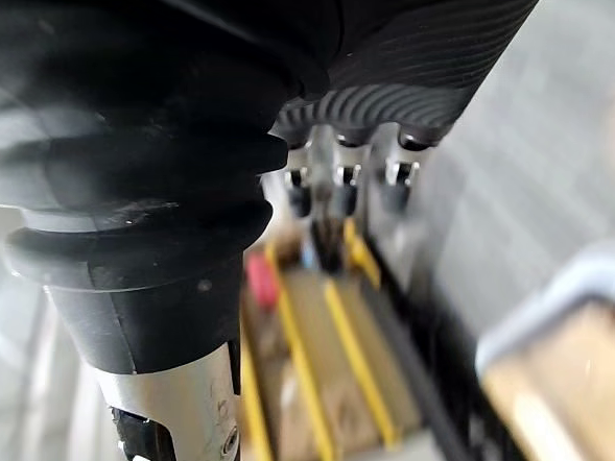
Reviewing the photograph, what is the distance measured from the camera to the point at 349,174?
158 mm

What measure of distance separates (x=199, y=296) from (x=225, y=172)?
0.098ft

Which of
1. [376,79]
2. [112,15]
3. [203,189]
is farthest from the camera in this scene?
[376,79]

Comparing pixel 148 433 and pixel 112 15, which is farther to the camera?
pixel 148 433

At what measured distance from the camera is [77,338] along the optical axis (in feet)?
0.233

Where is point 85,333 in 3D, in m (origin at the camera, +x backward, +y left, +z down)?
(-0.069, 0.049, 0.023)

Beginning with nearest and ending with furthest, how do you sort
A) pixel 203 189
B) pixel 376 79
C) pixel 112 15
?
pixel 112 15 → pixel 203 189 → pixel 376 79

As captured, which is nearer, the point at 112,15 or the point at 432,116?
the point at 112,15

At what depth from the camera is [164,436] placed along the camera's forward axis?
83mm

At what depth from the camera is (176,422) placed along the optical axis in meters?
0.084

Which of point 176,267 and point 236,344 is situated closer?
point 176,267

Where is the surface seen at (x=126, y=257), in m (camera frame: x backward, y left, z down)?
(-0.060, 0.035, 0.005)

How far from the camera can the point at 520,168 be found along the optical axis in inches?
36.02

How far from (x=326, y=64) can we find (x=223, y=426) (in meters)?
0.102

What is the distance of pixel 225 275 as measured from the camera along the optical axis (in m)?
0.076

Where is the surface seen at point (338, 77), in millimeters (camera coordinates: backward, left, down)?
(-82, -8, -38)

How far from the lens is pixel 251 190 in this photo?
7.2cm

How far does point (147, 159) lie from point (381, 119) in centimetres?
7.3

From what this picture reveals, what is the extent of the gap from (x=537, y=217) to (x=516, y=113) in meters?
0.296

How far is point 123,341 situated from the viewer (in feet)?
0.232

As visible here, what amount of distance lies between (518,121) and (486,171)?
0.198 meters

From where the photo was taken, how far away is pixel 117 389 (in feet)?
0.253

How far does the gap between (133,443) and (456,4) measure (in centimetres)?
13.1
